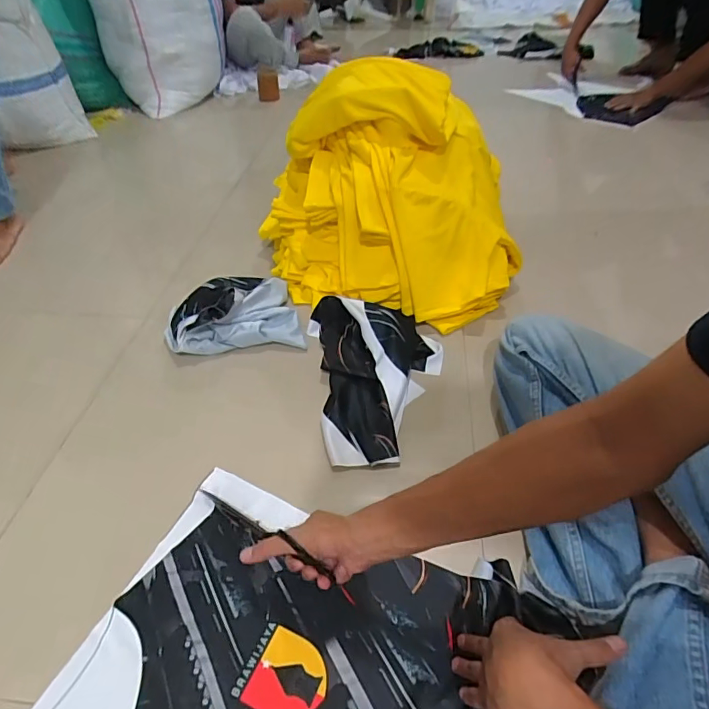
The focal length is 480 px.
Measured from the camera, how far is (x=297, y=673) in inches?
19.25

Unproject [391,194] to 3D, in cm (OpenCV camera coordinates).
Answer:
(6.4, -27.3, 81.9)

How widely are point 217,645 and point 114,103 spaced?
2224 millimetres

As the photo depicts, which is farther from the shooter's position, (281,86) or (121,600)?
(281,86)

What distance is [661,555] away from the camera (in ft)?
1.581

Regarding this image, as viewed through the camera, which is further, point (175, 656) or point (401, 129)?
point (401, 129)

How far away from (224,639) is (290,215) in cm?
75.6

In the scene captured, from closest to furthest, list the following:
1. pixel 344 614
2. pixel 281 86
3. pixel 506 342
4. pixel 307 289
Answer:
1. pixel 344 614
2. pixel 506 342
3. pixel 307 289
4. pixel 281 86

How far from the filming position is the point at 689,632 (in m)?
0.420

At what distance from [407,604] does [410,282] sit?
515 millimetres

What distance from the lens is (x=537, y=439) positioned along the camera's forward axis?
0.382 metres

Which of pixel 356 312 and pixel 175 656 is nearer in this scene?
pixel 175 656

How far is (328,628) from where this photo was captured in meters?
0.519

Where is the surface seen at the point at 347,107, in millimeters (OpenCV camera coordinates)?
(-13, -449, 870)

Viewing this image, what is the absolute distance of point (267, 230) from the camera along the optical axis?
1036 millimetres

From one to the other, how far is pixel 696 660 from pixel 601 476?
0.643 feet

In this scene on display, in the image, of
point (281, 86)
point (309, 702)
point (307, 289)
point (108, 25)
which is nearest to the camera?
point (309, 702)

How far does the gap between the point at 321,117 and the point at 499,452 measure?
0.744 m

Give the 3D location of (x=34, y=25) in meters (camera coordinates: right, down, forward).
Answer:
(-1.059, -1.090, 1.586)

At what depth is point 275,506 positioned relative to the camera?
626 millimetres

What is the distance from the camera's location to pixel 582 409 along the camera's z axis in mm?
369

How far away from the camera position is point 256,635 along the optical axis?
51.4cm

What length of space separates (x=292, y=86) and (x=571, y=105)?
123.0 centimetres
